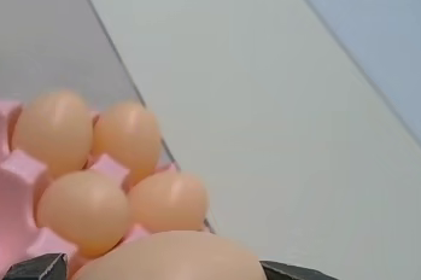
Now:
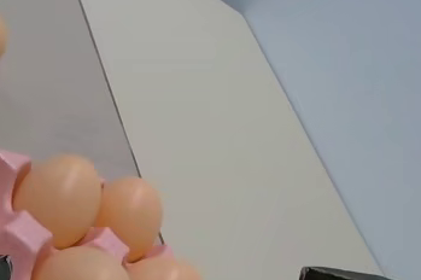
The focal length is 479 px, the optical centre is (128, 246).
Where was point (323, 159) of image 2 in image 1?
[357, 58]
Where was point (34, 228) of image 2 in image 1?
[28, 163]
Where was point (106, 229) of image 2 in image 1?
[104, 155]
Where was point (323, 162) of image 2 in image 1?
[357, 61]
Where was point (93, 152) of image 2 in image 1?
[93, 92]
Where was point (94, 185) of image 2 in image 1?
[84, 115]
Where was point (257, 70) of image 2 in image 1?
out of view
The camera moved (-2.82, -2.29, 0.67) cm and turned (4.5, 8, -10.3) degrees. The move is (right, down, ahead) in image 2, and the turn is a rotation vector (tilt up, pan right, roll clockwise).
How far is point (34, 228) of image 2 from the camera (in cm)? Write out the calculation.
Same point in image 1: (28, 163)
Lens distortion: small
Without the rotation = (28, 163) rotated by (-4.5, -8, 10.3) degrees = (-29, 176)
Parallax in x = -29 - 34 = -63 px
Pixels from centre = -29 - 128 = -157 px
Depth = (focal length * move right - pixels from centre * move ahead) / parallax = (479 * (-2.82) - (-157) * 0.67) / (-63) = (-1350.78 - (-105.19)) / (-63) = -1245.59 / (-63) = 19.8 cm
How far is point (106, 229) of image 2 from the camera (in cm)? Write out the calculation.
Same point in image 1: (104, 155)
Lens distortion: small
Without the rotation = (104, 155) rotated by (-4.5, -8, 10.3) degrees = (51, 183)
Parallax in x = 51 - 106 = -55 px
Pixels from centre = 51 - 128 = -77 px
Depth = (focal length * move right - pixels from centre * move ahead) / parallax = (479 * (-2.82) - (-77) * 0.67) / (-55) = (-1350.78 - (-51.59)) / (-55) = -1299.19 / (-55) = 23.6 cm
